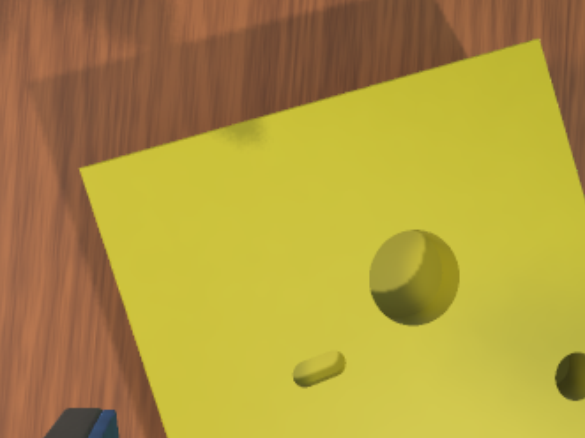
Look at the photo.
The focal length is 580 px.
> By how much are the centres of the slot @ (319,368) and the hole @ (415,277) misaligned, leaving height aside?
4.3cm
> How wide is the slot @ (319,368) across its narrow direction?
0.8cm
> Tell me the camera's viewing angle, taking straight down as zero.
9 degrees
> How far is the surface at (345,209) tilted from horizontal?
0 degrees
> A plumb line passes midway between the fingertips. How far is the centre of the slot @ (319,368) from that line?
1.7cm
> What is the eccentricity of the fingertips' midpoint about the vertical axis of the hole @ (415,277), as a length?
4.7cm
